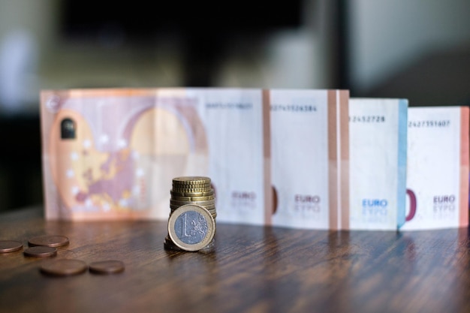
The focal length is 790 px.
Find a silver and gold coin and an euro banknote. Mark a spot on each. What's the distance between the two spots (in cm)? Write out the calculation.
Silver and gold coin: at (191, 227), depth: about 39.6 cm
Euro banknote: at (309, 158), depth: about 44.4 cm
Gap in the image plane: about 7.2 cm
Depth gap = 44.4 - 39.6 = 4.8 cm
Total distance = sqrt(gap in the image plane^2 + depth gap^2) = sqrt(7.2^2 + 4.8^2) = 8.7 cm
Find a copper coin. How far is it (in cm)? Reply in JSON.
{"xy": [64, 267], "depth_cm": 36.0}
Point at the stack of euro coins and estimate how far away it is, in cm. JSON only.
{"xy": [195, 207], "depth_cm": 39.7}
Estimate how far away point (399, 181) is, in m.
0.433
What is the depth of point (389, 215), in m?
0.436
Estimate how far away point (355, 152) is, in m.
0.438
